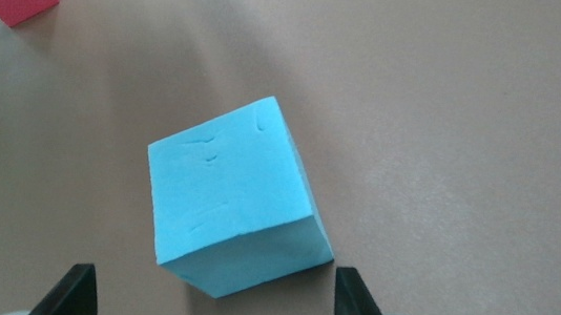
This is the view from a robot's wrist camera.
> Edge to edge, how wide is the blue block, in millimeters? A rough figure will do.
65 millimeters.
